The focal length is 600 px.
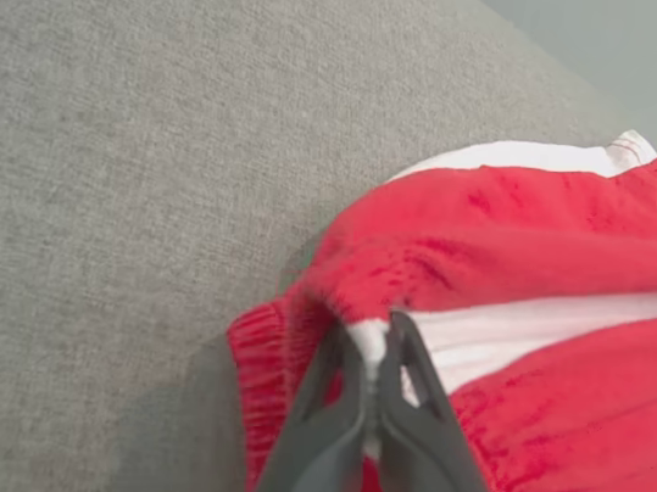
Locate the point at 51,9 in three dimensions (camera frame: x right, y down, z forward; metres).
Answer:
(-0.077, -0.066, 0.173)

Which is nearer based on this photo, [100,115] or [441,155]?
[100,115]

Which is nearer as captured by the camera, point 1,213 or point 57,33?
point 1,213

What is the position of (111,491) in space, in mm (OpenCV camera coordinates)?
(-49, 56, 133)

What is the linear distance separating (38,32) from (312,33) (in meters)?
0.101

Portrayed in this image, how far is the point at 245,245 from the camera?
0.582ft

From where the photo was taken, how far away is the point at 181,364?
15.3 cm

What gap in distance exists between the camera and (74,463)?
131mm

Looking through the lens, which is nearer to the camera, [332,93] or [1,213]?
[1,213]

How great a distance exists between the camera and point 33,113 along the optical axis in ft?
0.518

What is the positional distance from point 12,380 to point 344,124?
0.460ft

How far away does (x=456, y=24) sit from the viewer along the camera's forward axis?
0.307 metres

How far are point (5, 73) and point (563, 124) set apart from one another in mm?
277

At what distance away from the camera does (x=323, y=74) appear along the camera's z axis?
229 mm

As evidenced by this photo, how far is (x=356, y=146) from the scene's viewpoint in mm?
222

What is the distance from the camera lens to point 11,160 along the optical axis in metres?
0.150

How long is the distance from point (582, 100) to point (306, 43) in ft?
0.694

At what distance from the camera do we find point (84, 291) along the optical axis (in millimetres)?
147

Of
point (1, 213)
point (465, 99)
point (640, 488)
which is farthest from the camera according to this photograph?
point (465, 99)

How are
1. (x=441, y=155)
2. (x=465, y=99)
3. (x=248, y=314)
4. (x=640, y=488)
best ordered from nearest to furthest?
1. (x=248, y=314)
2. (x=640, y=488)
3. (x=441, y=155)
4. (x=465, y=99)

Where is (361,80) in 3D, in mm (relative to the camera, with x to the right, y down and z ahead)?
(13, -64, 240)

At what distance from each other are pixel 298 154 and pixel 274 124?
1.2cm
